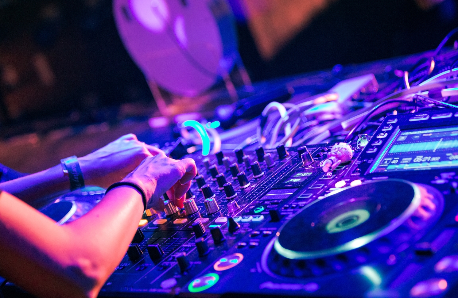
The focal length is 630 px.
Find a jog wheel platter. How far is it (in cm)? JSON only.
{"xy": [353, 227], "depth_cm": 62.1}
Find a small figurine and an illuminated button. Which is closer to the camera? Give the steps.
Small figurine: at (337, 157), depth ≈ 79.7 cm
Illuminated button: at (429, 288), depth ≈ 53.8 cm
Depths: 53.8 < 79.7
Closer to the camera: illuminated button
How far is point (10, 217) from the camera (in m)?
0.67
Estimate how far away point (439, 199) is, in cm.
62.6
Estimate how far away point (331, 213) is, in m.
0.67
